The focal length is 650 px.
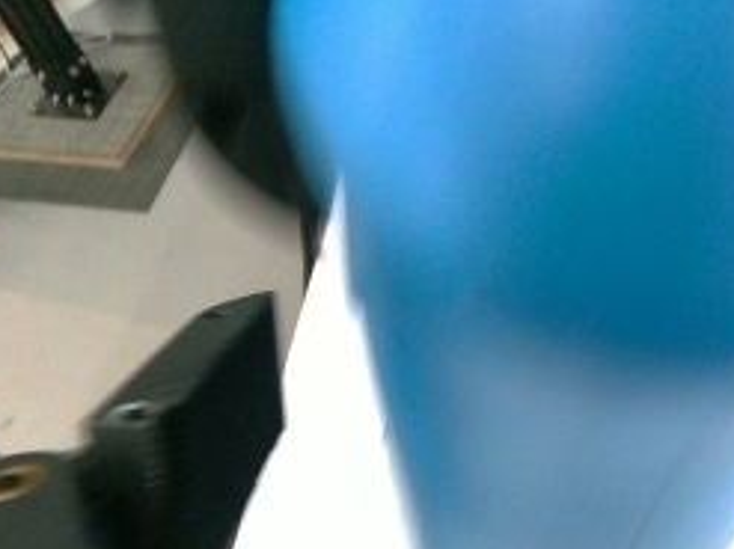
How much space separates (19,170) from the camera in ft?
5.167

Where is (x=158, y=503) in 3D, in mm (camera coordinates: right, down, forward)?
(-24, 27, 79)

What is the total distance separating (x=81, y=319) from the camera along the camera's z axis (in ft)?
4.261

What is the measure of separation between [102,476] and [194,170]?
1.487 m

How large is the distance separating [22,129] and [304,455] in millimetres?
1567

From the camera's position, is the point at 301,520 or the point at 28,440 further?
the point at 28,440

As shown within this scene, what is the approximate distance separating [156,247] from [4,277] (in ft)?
0.999

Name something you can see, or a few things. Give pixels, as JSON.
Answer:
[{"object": "blurred bottle", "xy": [652, 164]}]

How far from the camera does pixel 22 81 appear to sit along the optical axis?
1747mm

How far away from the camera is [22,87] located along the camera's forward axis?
68.29 inches

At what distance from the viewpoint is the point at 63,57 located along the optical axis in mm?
1562

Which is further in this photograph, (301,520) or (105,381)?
(105,381)

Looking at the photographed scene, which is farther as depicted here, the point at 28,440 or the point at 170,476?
the point at 28,440

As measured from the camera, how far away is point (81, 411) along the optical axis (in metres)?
1.181

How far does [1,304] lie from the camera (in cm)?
135.4

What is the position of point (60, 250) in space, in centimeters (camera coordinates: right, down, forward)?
(-62.0, -4.7, 141.5)

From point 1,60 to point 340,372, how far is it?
1.873 meters

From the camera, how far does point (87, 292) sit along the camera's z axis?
133.6cm
